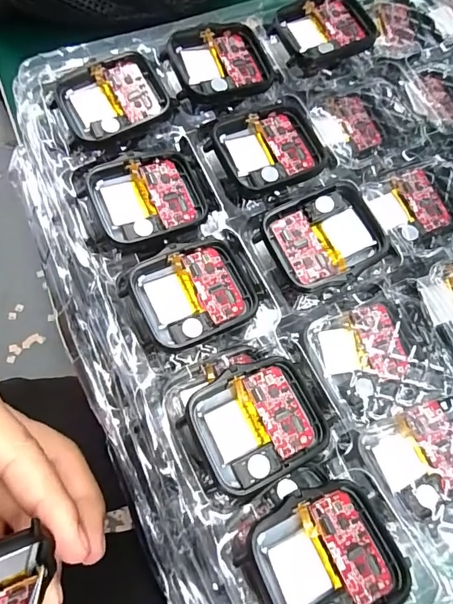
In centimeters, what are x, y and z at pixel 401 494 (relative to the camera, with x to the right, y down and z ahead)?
(6.3, 6.9, 15.6)

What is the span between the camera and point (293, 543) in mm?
136

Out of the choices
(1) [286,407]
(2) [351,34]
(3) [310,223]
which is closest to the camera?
(1) [286,407]

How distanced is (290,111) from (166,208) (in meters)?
0.072

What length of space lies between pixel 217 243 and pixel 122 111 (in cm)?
7.4

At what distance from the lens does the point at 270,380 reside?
0.158m

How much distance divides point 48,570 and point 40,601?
0.047ft

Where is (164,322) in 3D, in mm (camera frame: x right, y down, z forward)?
(-23, 8, 162)

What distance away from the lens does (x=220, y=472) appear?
146 mm

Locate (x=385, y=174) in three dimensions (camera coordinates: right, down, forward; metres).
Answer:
(0.073, -0.059, 0.198)

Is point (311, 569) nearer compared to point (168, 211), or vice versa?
point (311, 569)

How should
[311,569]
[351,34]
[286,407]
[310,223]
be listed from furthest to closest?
[351,34] > [310,223] > [286,407] > [311,569]

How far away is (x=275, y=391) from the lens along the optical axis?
0.157 metres

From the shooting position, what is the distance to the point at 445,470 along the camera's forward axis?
0.159m

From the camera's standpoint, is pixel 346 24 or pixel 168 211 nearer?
pixel 168 211

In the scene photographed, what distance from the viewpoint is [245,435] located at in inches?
5.95

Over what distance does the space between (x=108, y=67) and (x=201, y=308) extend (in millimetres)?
116

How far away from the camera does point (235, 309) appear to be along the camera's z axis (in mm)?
168

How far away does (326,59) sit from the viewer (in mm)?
205

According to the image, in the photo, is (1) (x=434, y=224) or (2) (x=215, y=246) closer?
(2) (x=215, y=246)

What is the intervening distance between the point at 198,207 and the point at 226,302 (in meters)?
0.044

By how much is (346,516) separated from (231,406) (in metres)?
0.050

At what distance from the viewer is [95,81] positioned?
0.628 ft
